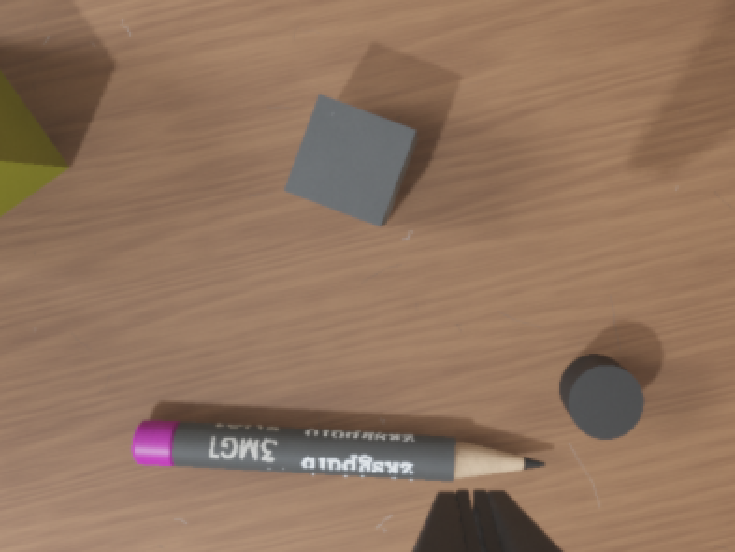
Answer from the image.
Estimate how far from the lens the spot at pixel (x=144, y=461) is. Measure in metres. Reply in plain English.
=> It's roughly 0.234 metres from the lens.
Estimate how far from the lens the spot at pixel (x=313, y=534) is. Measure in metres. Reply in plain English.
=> It's roughly 0.243 metres from the lens.
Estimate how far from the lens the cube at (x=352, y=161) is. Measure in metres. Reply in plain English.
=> It's roughly 0.206 metres from the lens.
